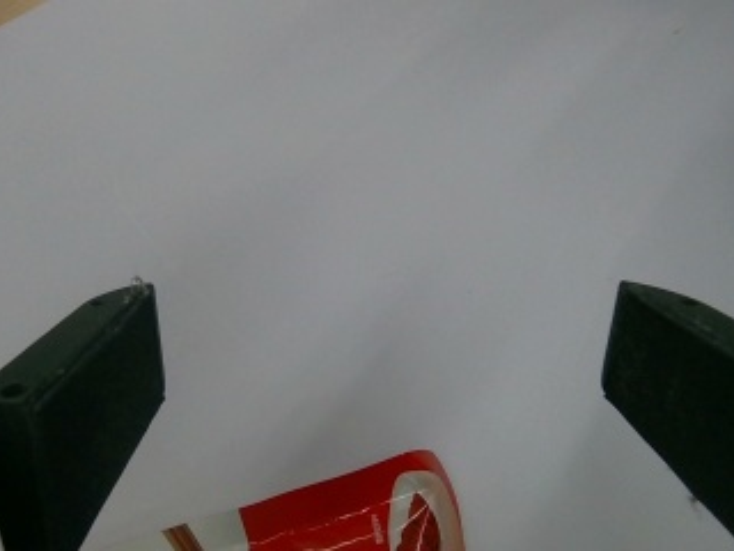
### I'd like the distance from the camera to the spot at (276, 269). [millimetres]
It's 199 millimetres away.

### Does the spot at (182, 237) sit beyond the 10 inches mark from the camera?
No

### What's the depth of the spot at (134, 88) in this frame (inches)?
I'd say 10.3 inches.

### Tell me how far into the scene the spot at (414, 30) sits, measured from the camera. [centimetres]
Looks like 28.2 centimetres.

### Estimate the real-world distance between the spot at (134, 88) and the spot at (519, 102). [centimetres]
About 20.3 centimetres apart.

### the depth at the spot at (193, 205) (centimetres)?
About 21.8 centimetres.

